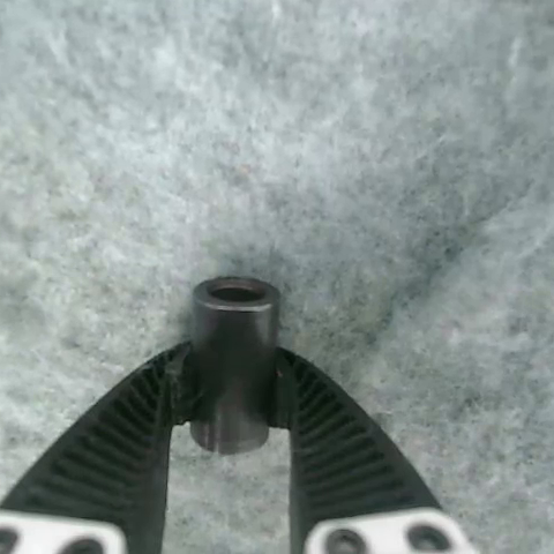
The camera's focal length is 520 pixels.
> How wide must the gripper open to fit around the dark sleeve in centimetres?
1.6
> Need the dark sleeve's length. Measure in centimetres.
3.7
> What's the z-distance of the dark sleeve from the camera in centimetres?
10.3
